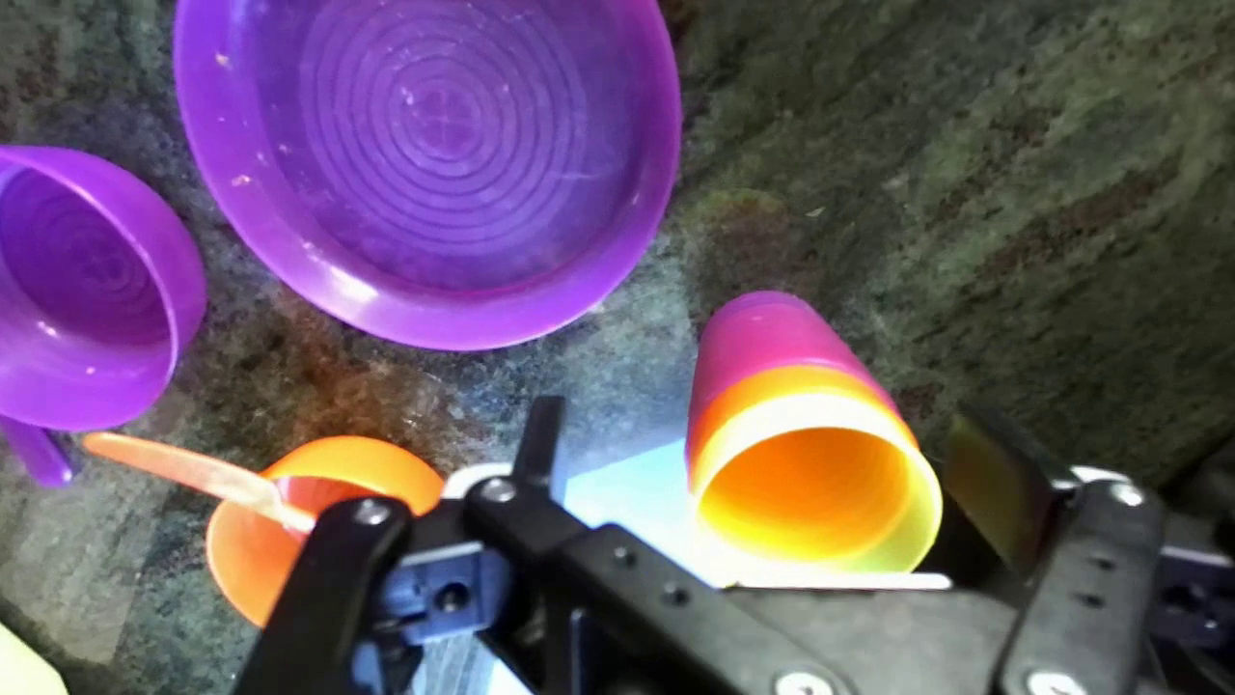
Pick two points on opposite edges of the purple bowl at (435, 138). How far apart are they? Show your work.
Physical span ≈ 18.3 cm
Opposite edges: (204, 175), (673, 175)
Span in pixels = 673 − 204 = 469 px
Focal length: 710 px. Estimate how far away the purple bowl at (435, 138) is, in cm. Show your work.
Depth = focal length × physical span / span in pixels = 710 × 18.3 / 469 = 27.7 cm
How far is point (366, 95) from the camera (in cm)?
27.5
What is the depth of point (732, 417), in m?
0.218
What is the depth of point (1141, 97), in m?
0.269
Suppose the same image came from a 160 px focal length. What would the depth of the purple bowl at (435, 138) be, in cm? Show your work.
Depth = focal length × physical span / span in pixels = 160 × 18.3 / 469 = 6.2 cm
